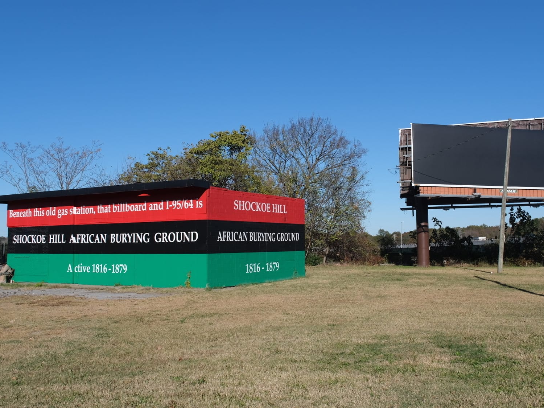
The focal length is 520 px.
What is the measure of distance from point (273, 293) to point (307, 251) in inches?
858

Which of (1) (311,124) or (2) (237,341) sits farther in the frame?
(1) (311,124)

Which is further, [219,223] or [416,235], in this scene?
[416,235]

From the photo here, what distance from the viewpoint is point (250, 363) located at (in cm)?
739

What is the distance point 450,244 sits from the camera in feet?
122

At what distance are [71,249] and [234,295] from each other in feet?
31.1

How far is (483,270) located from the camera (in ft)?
92.1

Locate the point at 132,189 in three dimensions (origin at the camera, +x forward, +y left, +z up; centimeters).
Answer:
(2006, 527, 55)

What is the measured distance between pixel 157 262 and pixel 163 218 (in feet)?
5.55

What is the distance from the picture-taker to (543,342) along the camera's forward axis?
808 cm

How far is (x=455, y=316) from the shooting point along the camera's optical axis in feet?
36.9

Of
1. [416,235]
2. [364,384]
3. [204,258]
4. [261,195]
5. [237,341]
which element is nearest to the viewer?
[364,384]

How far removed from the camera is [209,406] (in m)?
5.53

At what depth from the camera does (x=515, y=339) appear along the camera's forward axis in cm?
840

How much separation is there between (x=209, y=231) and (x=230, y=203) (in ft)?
5.93

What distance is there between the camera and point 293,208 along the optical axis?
24.7 metres

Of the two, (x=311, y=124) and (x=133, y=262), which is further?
(x=311, y=124)

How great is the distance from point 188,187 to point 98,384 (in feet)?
42.5

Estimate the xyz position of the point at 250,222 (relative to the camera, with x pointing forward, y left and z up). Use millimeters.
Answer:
(21408, 860, -760)

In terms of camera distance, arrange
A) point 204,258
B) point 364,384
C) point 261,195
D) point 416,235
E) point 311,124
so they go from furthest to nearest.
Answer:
point 311,124
point 416,235
point 261,195
point 204,258
point 364,384

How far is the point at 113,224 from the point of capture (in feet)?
70.3

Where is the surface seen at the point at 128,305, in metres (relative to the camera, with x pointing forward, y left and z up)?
(14.61, 3.95, -2.80)

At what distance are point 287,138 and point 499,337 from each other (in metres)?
33.9
